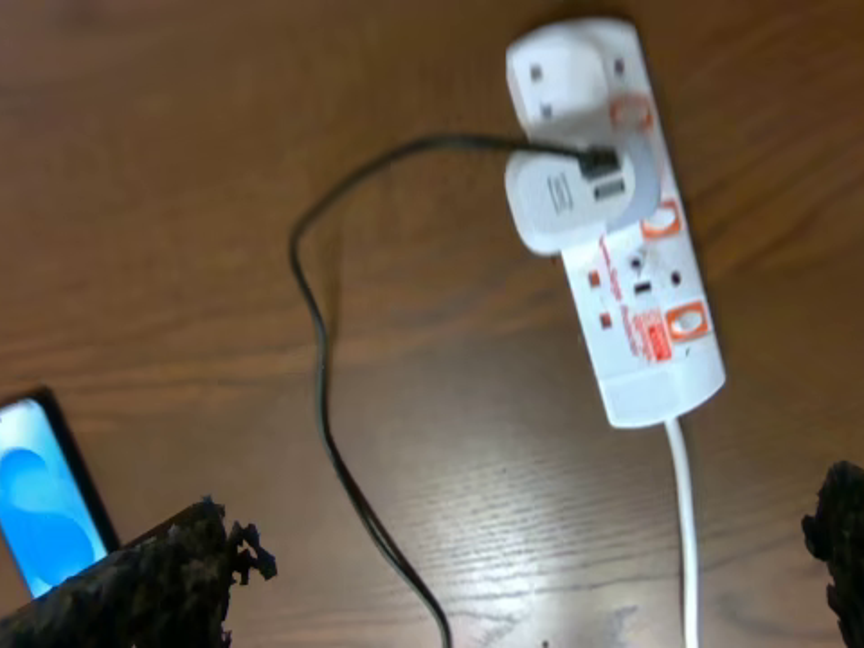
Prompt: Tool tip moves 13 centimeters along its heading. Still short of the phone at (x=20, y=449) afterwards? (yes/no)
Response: yes

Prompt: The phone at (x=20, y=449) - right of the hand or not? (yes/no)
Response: no

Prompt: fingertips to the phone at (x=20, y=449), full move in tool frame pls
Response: left: 31.7 centimeters; down: 16.3 centimeters; forward: 23.7 centimeters

